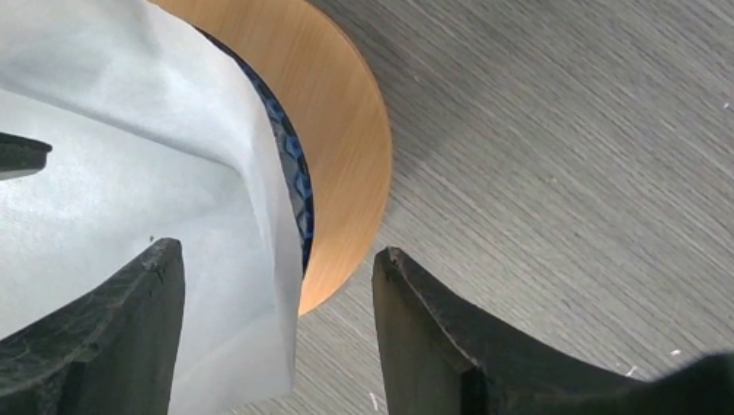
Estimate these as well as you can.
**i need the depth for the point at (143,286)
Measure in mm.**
109 millimeters

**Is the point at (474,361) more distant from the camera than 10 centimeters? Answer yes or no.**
No

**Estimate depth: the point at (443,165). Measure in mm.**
288 millimeters

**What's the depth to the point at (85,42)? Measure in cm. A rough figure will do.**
13 centimeters

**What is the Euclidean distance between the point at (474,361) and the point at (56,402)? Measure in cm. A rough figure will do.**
5 centimeters

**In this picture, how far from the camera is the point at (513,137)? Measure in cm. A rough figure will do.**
28 centimeters

